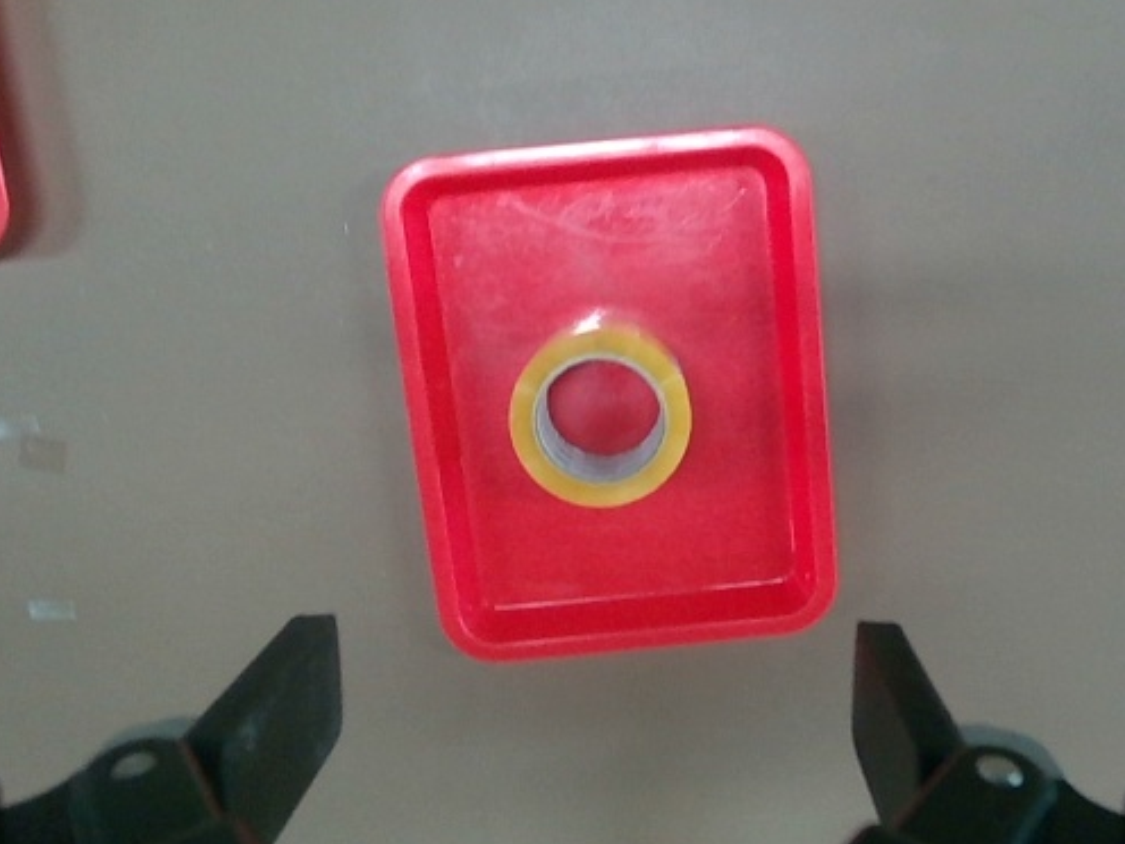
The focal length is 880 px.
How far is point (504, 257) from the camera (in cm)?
56.9
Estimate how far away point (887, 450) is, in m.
0.597
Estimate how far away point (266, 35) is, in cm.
54.6
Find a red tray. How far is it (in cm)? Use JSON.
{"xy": [624, 264], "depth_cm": 57.2}
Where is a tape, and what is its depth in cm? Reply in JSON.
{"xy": [595, 479], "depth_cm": 54.7}
